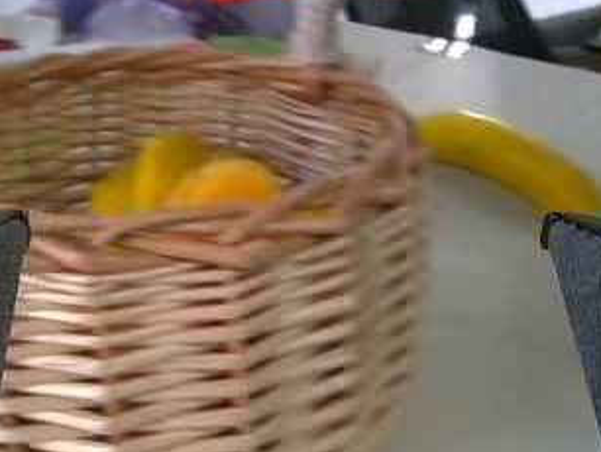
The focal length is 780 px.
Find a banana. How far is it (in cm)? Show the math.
Location: (468, 140)
Opposite edges: (502, 184), (525, 134)
Size in pixels = sqrt((525 - 502)**2 + (184 - 134)**2) = 55 px
Actual size ~ 3.4 cm
Distance from the camera = focal length * actual size / size in pixels = 780 * 3.4 / 55 = 48.2 cm
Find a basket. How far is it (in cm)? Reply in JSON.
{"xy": [211, 360], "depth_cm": 20.7}
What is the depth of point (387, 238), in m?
0.231
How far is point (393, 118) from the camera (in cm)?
26.8
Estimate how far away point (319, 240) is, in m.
0.209
